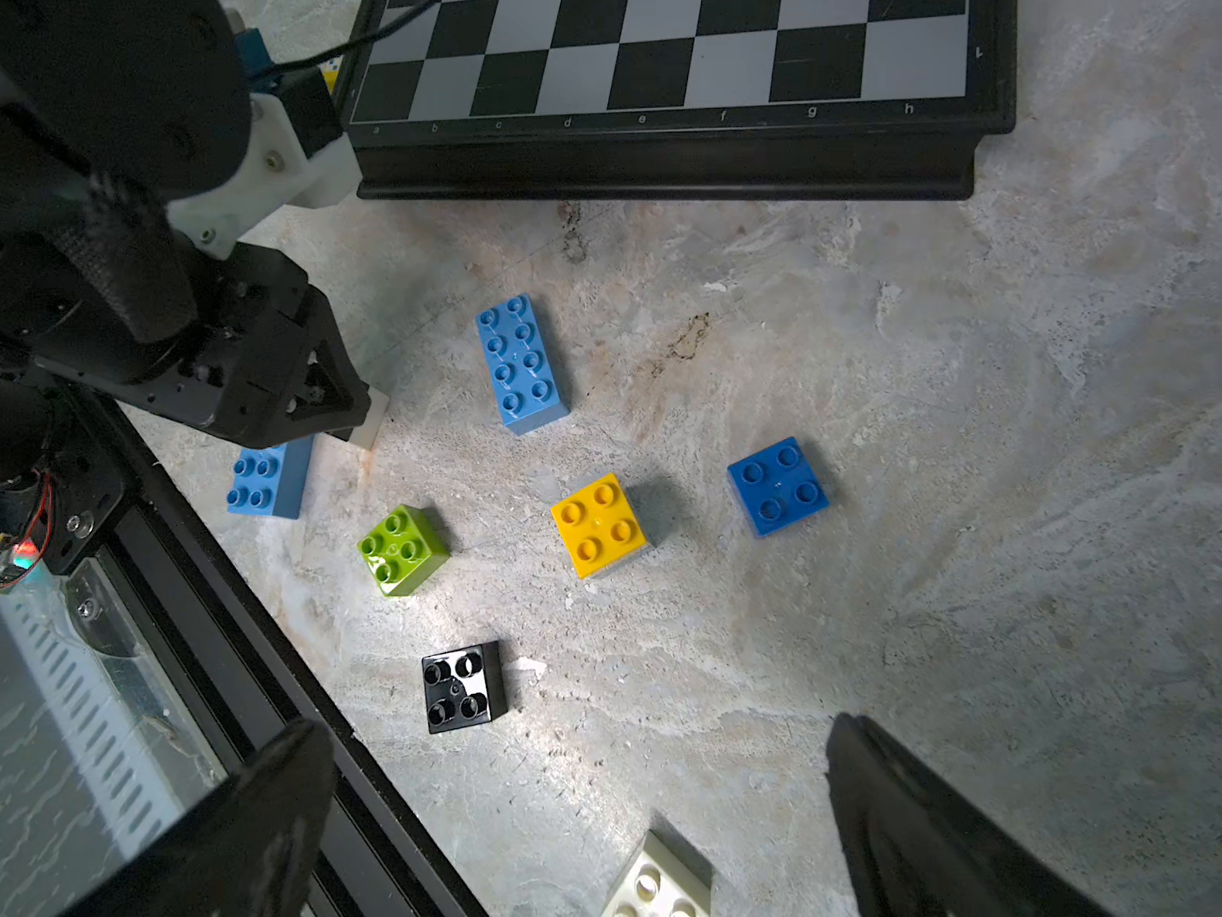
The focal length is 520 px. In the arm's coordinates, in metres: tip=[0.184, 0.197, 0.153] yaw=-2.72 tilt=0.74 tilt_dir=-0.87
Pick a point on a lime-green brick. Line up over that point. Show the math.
Lime-green brick: at (405, 552)
Where the gripper would land: (652, 651)
Error right in the image ≈ -0.117 m
Error up in the image ≈ 0.040 m
Image right, in the arm's axes = (cos(yaw), sin(yaw)) = (cos(-2.72), sin(-2.72)) = (-0.912, -0.409)
Image up, in the arm's axes = (-sin(yaw), cos(yaw)) = (0.409, -0.912)
Move = error right × image right + error up × image up = -0.117 × (-0.912, -0.409) + 0.040 × (0.409, -0.912) = (0.123, 0.011) m
Target = tip + move = (0.184, 0.197) + (0.123, 0.011) = (0.307, 0.208) m
Length of the move = √(0.123² + 0.011²) = 0.123 m
Lined up to begin with (within 0.02 m)? 0.123 ≥ 0.02, so no
